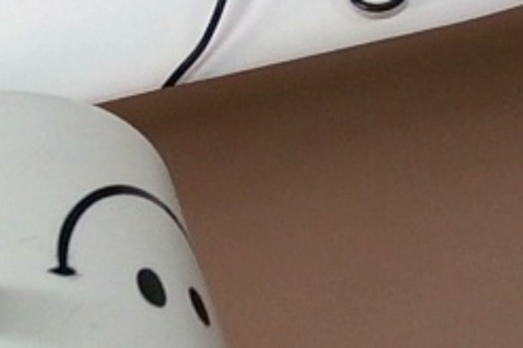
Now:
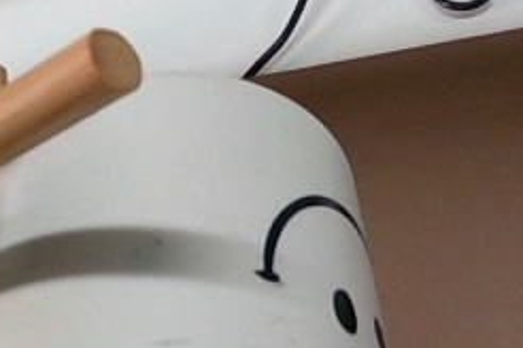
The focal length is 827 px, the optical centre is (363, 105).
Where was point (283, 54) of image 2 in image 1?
[202, 62]
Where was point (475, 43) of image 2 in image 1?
[391, 44]
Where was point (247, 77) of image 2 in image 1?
[166, 87]
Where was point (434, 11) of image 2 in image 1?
[351, 13]
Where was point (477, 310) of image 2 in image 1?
[391, 315]
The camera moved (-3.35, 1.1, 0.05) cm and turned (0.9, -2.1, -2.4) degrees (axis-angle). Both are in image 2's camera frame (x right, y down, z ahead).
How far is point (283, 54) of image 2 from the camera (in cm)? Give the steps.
Match in image 1: (202, 62)
Lens distortion: small
With the camera's turn undone = (202, 62) rotated by (-0.9, 2.1, 2.4) degrees = (235, 69)
Shift in x = 235 - 283 = -48 px
Pixels from centre = 235 - 363 = -128 px
Depth = (focal length * move right - pixels from centre * move ahead) / shift = (827 * (-3.35) - (-128) * 0.05) / (-48) = (-2770.45 - (-6.4)) / (-48) = -2764.05 / (-48) = 57.6 cm
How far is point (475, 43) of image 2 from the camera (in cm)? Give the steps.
Match in image 1: (391, 44)
Lens distortion: small
With the camera's turn undone = (391, 44) rotated by (-0.9, 2.1, 2.4) degrees = (424, 59)
Shift in x = 424 - 475 = -51 px
Pixels from centre = 424 - 363 = 61 px
Depth = (focal length * move right - pixels from centre * move ahead) / shift = (827 * (-3.35) - 61 * 0.05) / (-51) = (-2770.45 - 3.05) / (-51) = -2773.5 / (-51) = 54.4 cm
